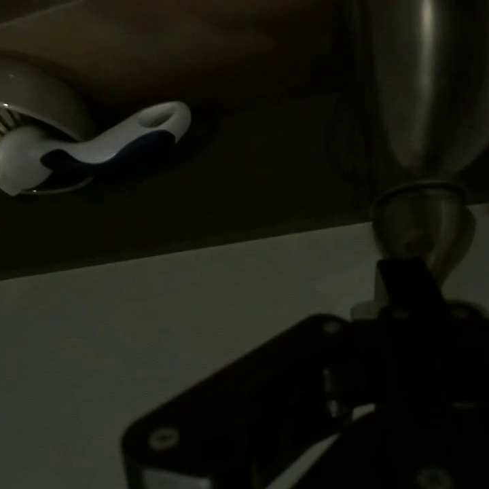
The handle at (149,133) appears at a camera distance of 342 millimeters.
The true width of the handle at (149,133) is 26 millimeters.
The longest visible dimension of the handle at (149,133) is 108 millimeters.
